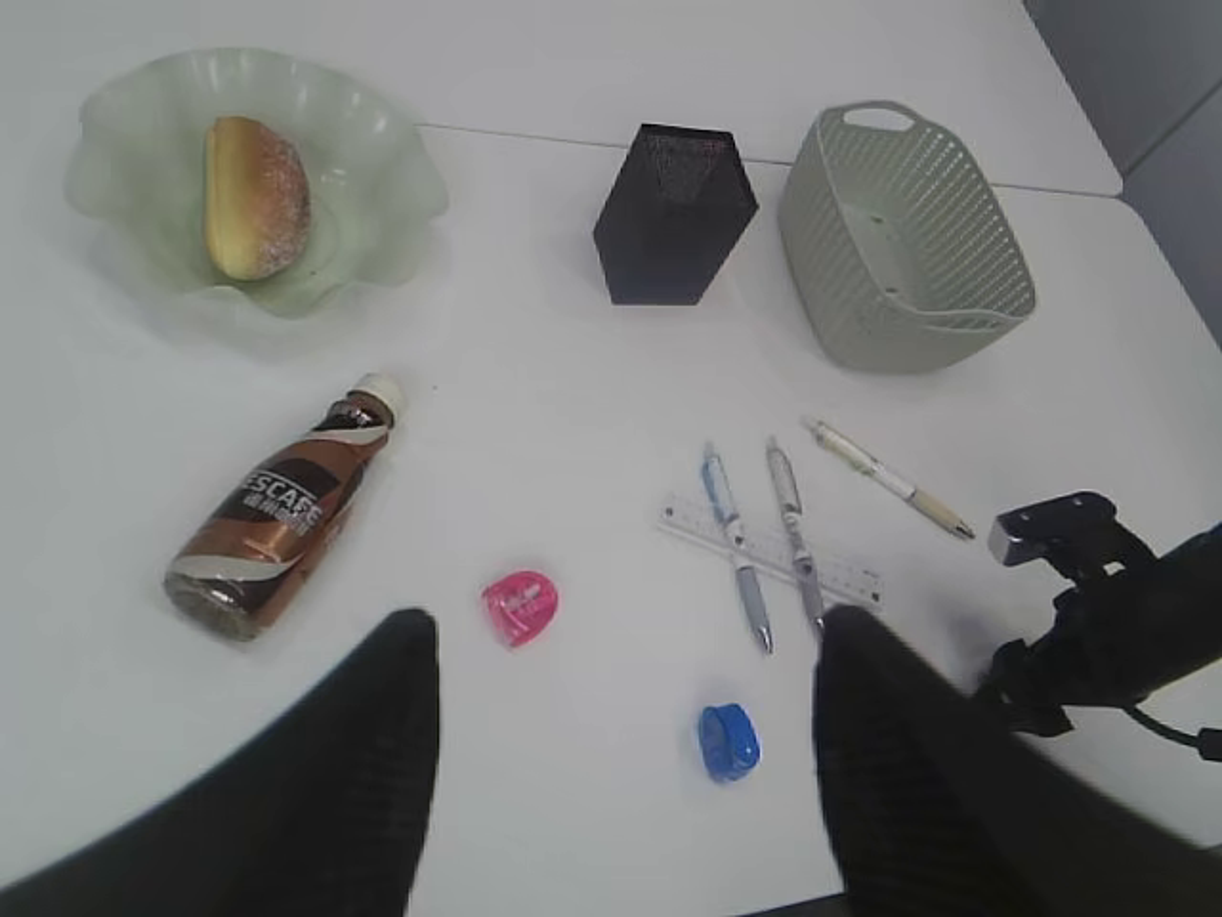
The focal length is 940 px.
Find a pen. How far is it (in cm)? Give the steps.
Pixel: (837, 444)
Edge pixels: (802, 420), (972, 536)
Size in pixels = √((972 - 802)² + (536 - 420)²) = 206 px
Real size ≈ 14.7 cm
Distance = focal length · real size / size in pixels = 940 · 14.7 / 206 = 67.1 cm
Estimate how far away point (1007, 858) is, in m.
0.068
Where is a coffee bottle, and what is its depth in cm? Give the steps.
Pixel: (264, 539)
Edge pixels: (198, 620), (397, 388)
Size in pixels = √((397 - 198)² + (620 - 388)²) = 306 px
Real size ≈ 16.5 cm
Distance = focal length · real size / size in pixels = 940 · 16.5 / 306 = 50.7 cm
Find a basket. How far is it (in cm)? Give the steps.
Pixel: (909, 272)
Edge pixels: (834, 109), (951, 364)
Size in pixels = √((951 - 834)² + (364 - 109)²) = 281 px
Real size ≈ 22.5 cm
Distance = focal length · real size / size in pixels = 940 · 22.5 / 281 = 75.3 cm
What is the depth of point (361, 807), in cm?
8.9
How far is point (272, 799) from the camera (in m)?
0.077
